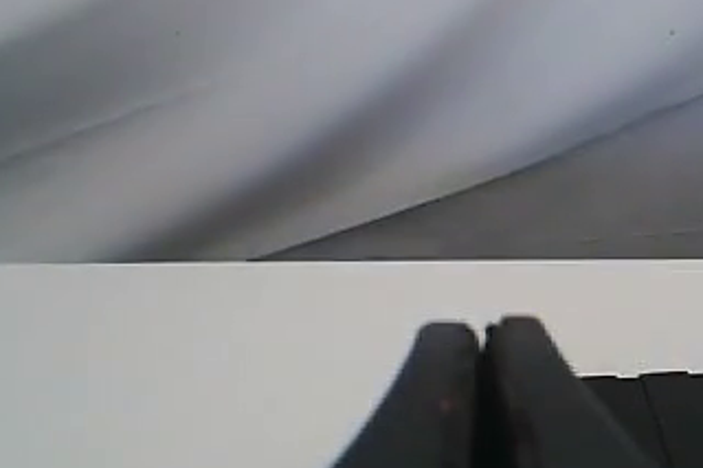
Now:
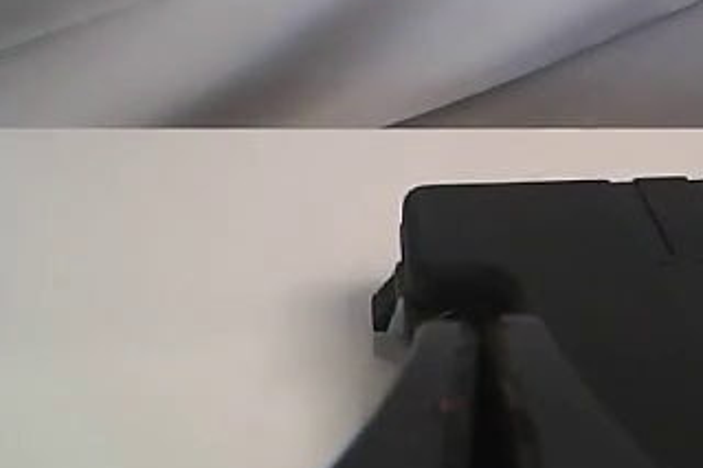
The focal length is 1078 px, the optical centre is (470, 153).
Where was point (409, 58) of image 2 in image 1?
[432, 146]
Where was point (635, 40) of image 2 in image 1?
[648, 128]
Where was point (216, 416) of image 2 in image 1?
out of view
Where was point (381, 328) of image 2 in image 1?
out of view
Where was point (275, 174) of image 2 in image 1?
[311, 316]
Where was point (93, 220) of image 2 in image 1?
[147, 375]
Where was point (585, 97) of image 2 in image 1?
[600, 179]
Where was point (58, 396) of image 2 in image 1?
out of view
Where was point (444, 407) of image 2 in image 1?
on the gripper
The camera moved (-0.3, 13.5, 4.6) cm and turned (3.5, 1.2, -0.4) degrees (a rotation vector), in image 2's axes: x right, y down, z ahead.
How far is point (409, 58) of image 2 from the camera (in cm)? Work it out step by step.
Same point in image 1: (432, 146)
Lens distortion: small
Without the rotation = (432, 146) rotated by (-3.5, -1.2, 0.4) degrees = (409, 212)
Shift in y = 212 - 58 = 154 px
Pixels from centre = 212 - 153 = 59 px
Depth = (focal length * move down - pixels from centre * move ahead) / shift = (1078 * 13.5 - 59 * 4.6) / 154 = (14553 - 271.4) / 154 = 14281.6 / 154 = 92.7 cm
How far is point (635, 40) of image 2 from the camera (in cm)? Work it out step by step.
Same point in image 1: (648, 128)
Lens distortion: small
Without the rotation = (648, 128) rotated by (-3.5, -1.2, 0.4) degrees = (625, 195)
Shift in y = 195 - 40 = 155 px
Pixels from centre = 195 - 153 = 42 px
Depth = (focal length * move down - pixels from centre * move ahead) / shift = (1078 * 13.5 - 42 * 4.6) / 155 = (14553 - 193.2) / 155 = 14359.8 / 155 = 92.6 cm
